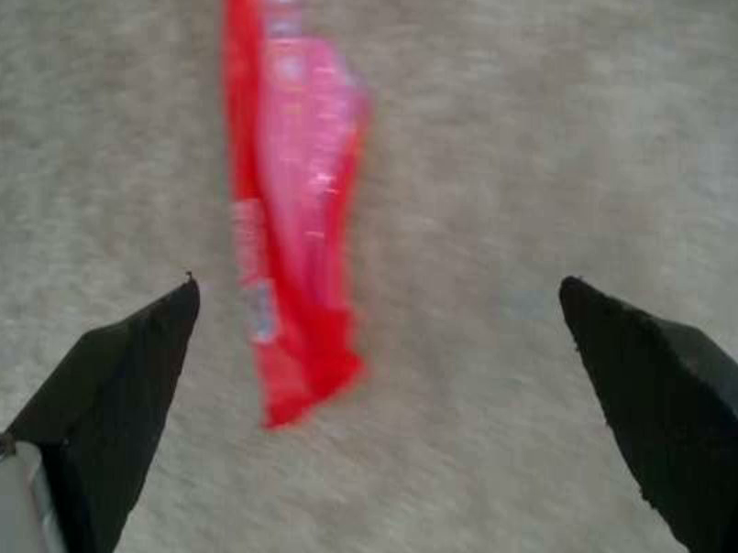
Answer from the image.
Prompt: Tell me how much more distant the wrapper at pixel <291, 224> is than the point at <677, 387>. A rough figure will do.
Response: around 0.10 m

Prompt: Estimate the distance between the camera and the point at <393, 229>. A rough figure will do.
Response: around 0.19 m

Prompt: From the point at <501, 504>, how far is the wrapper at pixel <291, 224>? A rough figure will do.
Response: around 0.12 m

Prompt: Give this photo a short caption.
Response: Gripper over a red and pink packet

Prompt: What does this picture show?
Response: A shiny red and pink plastic packet lies on a grayish-beige carpet-like surface between the two dark fingers of a gripper, and the view is blurry.

